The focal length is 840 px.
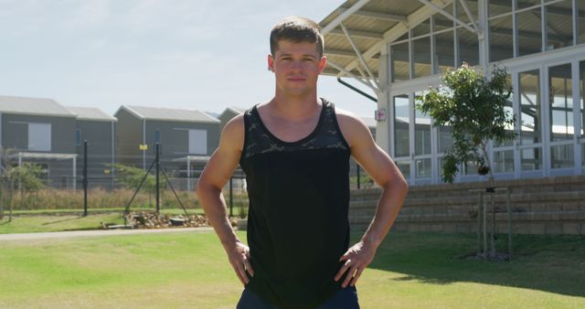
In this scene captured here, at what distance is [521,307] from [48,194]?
21.4 metres

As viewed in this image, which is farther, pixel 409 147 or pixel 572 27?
pixel 409 147

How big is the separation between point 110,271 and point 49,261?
1.06 metres

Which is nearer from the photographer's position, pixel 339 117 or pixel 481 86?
pixel 339 117

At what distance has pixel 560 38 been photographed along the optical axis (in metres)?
17.7

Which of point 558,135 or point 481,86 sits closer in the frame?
point 481,86

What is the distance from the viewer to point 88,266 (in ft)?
43.1

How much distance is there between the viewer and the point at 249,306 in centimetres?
293

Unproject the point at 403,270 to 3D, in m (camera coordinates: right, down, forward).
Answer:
(1.63, 1.69, 12.37)

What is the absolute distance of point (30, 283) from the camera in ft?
37.9

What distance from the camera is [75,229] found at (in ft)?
65.9

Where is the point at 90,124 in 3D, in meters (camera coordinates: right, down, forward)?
(-11.30, -1.66, 47.12)

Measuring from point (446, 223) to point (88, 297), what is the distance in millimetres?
8491

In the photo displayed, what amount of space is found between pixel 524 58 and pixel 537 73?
0.46 metres

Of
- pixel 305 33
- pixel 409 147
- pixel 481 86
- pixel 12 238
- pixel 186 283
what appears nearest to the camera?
pixel 305 33

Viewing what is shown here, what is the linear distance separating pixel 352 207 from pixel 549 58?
554 centimetres

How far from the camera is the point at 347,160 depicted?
2.98 m

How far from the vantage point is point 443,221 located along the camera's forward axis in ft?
54.3

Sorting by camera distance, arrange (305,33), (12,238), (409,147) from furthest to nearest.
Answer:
1. (409,147)
2. (12,238)
3. (305,33)

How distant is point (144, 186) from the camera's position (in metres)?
31.0

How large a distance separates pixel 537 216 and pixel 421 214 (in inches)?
129

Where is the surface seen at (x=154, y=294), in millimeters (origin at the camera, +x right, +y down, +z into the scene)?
(-1656, 1689, 10164)

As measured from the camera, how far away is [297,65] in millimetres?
2955
